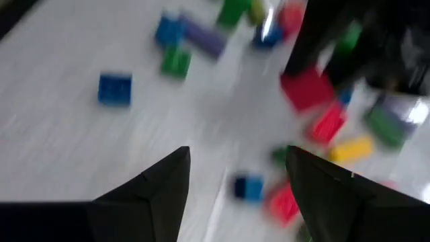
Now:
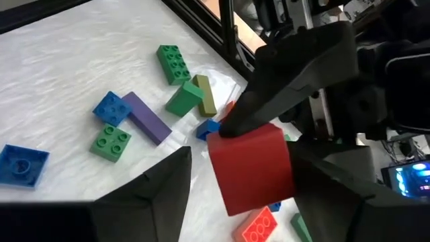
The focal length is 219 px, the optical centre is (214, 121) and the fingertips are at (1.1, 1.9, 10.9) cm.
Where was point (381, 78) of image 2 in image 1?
out of view
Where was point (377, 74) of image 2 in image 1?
out of view
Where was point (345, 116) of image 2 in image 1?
out of view
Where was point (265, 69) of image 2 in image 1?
out of view
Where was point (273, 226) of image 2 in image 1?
[343, 120]
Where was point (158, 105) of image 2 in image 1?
[210, 16]
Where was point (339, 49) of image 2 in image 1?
out of view
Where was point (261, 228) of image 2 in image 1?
[330, 122]
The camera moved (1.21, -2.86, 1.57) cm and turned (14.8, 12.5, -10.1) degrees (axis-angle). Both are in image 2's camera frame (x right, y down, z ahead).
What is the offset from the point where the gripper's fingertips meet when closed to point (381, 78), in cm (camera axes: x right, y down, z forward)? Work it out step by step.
In image 1: out of view, so can't triangulate
Depth by eye ≈ 13.2 cm
Right of the camera = (x − centre x) × depth / focal length = (381 − 214) × 13.2 / 219 = 10.1 cm
Down from the camera = (y − centre y) × depth / focal length = (78 − 121) × 13.2 / 219 = -2.6 cm
Offset = (right, down, depth) − fingertips = (10.1, -2.6, 13.2) − (1.1, 1.9, 10.9) = (9.0, -4.5, 2.3) cm
Between the fingers? no
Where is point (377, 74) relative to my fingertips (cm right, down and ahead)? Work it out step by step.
In image 1: out of view, so can't triangulate
Depth by eye ≈ 13.2 cm
Right of the camera ≈ 10.0 cm
Down from the camera ≈ -2.9 cm
Offset = (right, down, depth) − fingertips = (10.0, -2.9, 13.2) − (1.1, 1.9, 10.9) = (8.9, -4.8, 2.3) cm
Between the fingers? no
